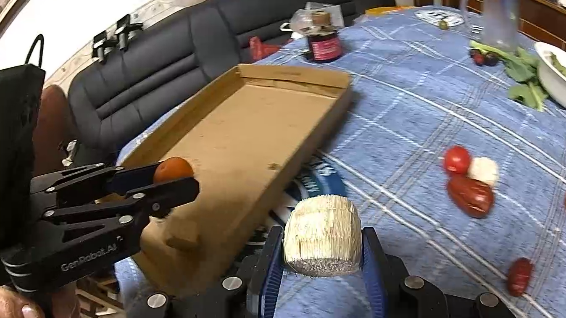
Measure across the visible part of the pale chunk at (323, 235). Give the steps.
Real span ≈ 3.3 cm
Opposite edges: (284, 235), (361, 235)
Apparent span = 361 - 284 = 77 px
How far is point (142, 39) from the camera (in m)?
0.896
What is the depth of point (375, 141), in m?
0.274
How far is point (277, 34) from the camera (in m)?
1.070
